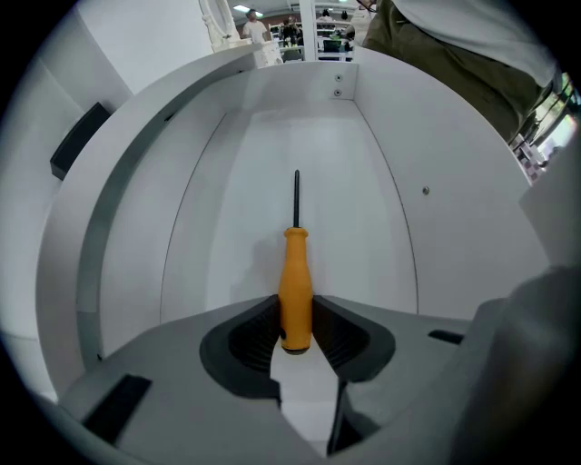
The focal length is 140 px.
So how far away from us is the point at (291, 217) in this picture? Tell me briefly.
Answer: Approximately 131 millimetres.
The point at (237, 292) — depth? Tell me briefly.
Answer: Somewhere near 114 millimetres.
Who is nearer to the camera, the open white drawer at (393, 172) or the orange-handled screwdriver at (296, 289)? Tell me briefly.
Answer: The orange-handled screwdriver is closer.
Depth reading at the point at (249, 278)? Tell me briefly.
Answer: Estimated at 117 millimetres.
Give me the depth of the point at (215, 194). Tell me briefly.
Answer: 151 millimetres, roughly.
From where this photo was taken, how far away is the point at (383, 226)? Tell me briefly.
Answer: 119 millimetres, roughly.
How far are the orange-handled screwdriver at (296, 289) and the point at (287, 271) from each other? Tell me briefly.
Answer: ~15 millimetres
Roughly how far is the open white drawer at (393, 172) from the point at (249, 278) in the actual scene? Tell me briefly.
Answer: That's roughly 195 millimetres.
